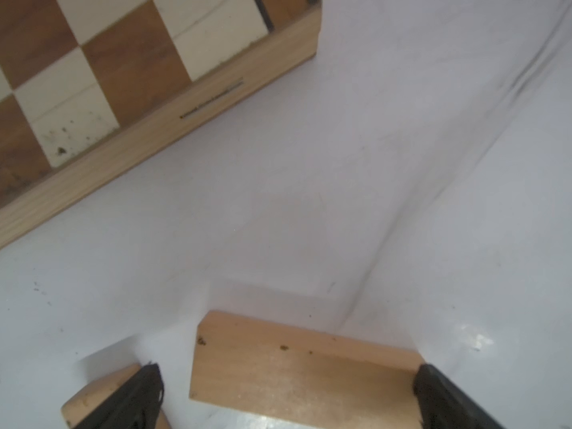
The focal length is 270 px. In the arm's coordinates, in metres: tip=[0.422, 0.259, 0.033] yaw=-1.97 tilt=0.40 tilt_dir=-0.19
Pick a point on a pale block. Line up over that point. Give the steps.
Pale block: pixel (305, 387)
Going straight down, the gripper lands at: (288, 374)
Error right in the picture: about 0.007 m
Error up in the picture: about -0.005 m
Picture right, in the arm's axes = (cos(yaw), sin(yaw)) = (cos(-1.97), sin(-1.97)) = (-0.389, -0.921)
Picture up, in the arm's axes = (-sin(yaw), cos(yaw)) = (0.921, -0.389)
Move = error right * picture right + error up * picture up = 0.007 * (-0.389, -0.921) + (-0.005) * (0.921, -0.389) = (-0.007, -0.005) m
Goal = tip + move = (0.422, 0.259) + (-0.007, -0.005) = (0.415, 0.254) m
Length of the move = sqrt((-0.007)^2 + (-0.005)^2) = 0.009 m
Lined up to begin with (within 0.02 m)? 0.009 < 0.02, so yes
